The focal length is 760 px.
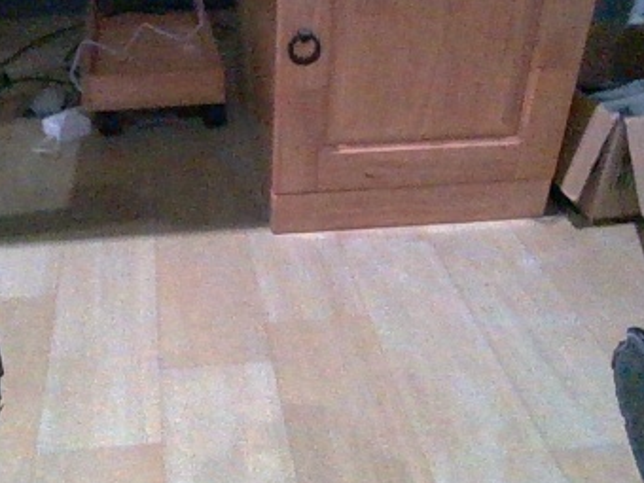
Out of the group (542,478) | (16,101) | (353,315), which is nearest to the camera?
(542,478)

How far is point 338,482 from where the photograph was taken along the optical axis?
2.462ft

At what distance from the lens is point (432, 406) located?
0.832 m

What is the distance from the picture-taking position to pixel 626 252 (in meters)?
1.055

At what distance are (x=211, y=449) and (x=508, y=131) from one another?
574mm

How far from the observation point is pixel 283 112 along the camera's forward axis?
0.964m

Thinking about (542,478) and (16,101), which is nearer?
(542,478)

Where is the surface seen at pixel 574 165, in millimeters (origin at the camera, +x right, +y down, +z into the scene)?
(347, -107, 1080)

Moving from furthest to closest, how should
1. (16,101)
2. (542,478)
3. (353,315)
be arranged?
(16,101) → (353,315) → (542,478)

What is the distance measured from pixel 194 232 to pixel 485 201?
0.411 m

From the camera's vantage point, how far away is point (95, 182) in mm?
1167

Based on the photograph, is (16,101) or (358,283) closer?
(358,283)

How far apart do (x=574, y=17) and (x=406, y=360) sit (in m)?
0.477

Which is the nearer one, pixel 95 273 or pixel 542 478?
pixel 542 478

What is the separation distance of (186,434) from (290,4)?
50.5 cm

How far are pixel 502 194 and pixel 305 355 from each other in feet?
1.267

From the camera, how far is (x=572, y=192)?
1.096m

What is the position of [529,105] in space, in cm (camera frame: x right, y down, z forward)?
(27.1, -18.1, 101.7)

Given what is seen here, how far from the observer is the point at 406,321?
3.078 feet

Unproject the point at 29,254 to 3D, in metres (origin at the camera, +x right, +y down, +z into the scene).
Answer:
(-0.404, 0.019, 1.009)

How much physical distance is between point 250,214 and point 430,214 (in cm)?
25.7

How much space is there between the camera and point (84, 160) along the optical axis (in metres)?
1.228

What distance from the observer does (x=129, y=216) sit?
1.096 m
